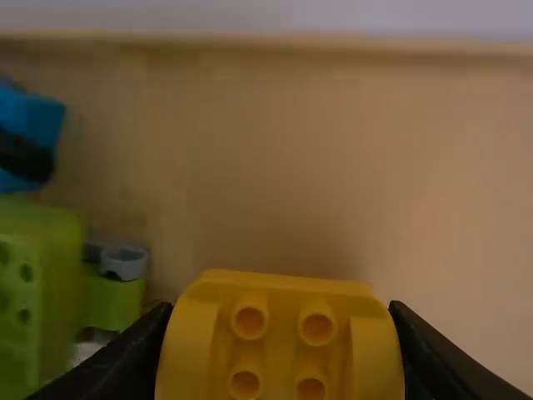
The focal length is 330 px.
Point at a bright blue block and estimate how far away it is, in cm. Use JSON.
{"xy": [37, 121], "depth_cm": 10.6}
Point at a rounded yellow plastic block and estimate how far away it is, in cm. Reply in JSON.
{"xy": [283, 333], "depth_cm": 7.5}
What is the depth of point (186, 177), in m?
0.115
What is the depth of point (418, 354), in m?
0.065
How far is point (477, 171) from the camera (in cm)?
10.5
